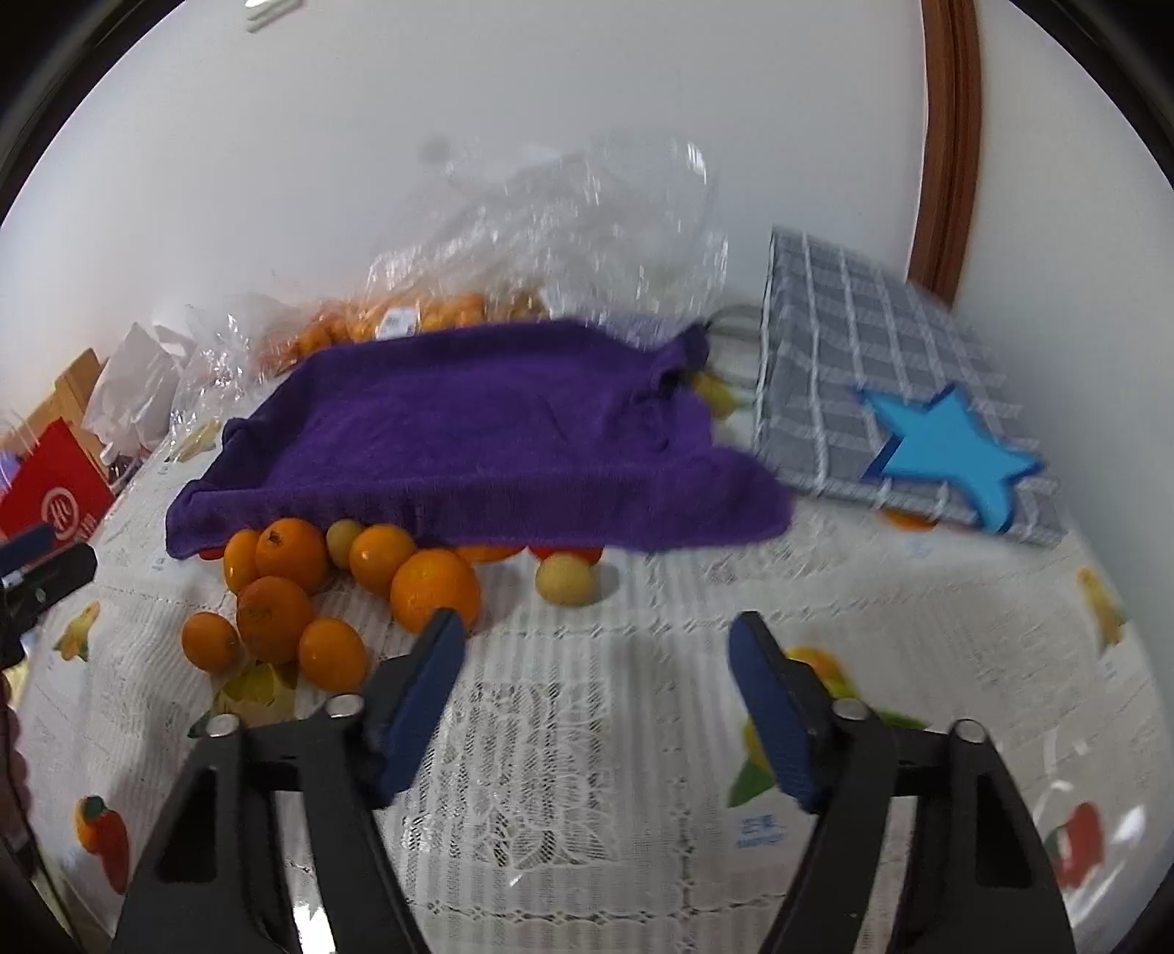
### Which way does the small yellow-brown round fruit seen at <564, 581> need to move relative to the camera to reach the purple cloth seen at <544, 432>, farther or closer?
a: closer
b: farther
b

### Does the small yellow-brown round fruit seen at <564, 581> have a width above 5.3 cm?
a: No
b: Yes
a

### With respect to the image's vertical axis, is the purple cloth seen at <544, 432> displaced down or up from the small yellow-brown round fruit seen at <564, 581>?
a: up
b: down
a

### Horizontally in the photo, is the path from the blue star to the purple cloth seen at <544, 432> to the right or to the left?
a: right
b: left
b

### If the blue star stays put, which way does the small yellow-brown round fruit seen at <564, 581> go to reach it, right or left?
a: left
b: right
b

